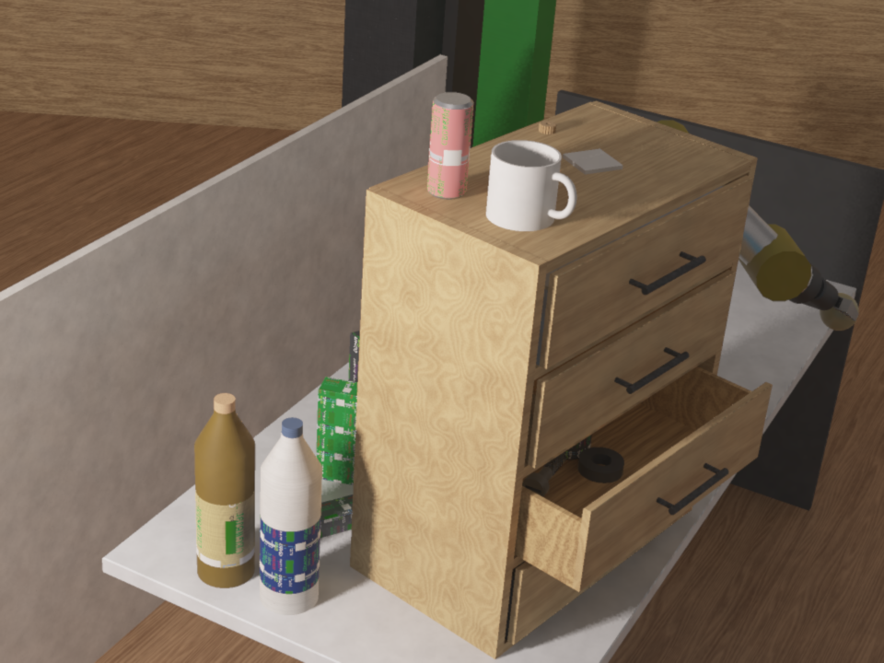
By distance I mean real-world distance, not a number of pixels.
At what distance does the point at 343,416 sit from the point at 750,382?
0.880 m

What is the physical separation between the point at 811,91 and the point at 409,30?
177.2 centimetres

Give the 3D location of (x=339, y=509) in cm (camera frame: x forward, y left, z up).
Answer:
(235.6, 16.4, -28.5)

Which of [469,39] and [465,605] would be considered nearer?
[465,605]

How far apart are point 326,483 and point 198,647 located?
701 millimetres

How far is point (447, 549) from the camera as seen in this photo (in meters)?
2.115

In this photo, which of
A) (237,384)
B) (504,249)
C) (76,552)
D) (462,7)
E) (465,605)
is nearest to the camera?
(504,249)

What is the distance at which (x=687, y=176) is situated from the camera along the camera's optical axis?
2.086 m

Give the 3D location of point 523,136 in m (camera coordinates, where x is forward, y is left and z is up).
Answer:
(2.175, -0.120, 0.287)

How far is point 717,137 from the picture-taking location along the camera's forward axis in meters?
3.249

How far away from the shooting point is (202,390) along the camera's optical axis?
9.783ft

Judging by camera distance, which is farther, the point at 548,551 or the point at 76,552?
the point at 76,552

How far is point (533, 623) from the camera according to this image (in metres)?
2.152

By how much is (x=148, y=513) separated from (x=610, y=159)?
52.05 inches

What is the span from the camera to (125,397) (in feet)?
9.020

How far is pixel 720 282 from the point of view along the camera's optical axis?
2.199 metres

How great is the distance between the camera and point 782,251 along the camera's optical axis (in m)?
2.343
